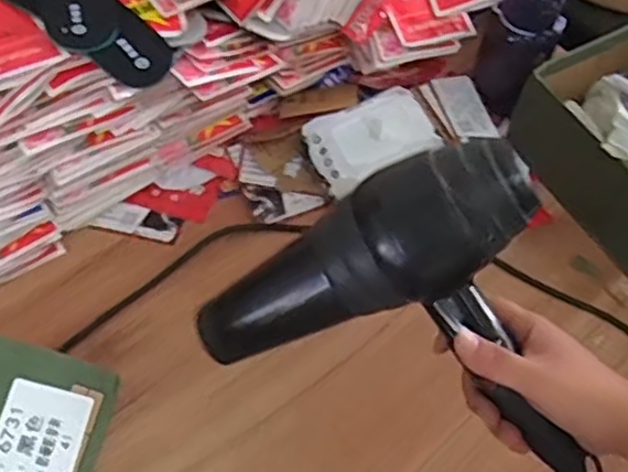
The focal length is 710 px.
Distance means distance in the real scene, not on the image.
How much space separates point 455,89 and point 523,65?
0.092 meters

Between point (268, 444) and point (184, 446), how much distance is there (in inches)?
3.13

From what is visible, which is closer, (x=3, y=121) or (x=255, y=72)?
(x=3, y=121)

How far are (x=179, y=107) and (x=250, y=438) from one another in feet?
1.151

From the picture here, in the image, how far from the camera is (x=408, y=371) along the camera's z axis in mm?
701

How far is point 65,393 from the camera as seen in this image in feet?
1.351

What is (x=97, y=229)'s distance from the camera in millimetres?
821

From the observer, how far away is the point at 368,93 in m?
0.865

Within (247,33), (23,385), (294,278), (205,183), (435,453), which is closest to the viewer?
(23,385)

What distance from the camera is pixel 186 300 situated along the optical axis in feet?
2.555

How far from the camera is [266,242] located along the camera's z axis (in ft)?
2.663

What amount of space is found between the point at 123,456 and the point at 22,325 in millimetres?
189

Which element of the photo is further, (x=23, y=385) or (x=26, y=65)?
(x=26, y=65)

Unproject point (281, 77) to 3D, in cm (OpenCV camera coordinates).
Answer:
(-3.9, -19.0, 83.9)

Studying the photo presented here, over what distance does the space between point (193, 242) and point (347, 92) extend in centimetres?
25.2

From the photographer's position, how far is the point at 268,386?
0.709 metres

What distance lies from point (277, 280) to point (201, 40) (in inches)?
13.98

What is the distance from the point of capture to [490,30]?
87.0 cm

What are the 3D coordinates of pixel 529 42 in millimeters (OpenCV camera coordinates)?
(256, -230, 815)

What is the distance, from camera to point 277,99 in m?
0.863

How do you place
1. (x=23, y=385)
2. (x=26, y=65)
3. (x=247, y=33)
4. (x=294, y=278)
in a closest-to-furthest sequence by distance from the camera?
(x=23, y=385)
(x=294, y=278)
(x=26, y=65)
(x=247, y=33)

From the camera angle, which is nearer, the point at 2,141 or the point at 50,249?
the point at 2,141

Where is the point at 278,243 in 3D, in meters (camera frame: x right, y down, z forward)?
(-0.040, 0.007, 0.811)
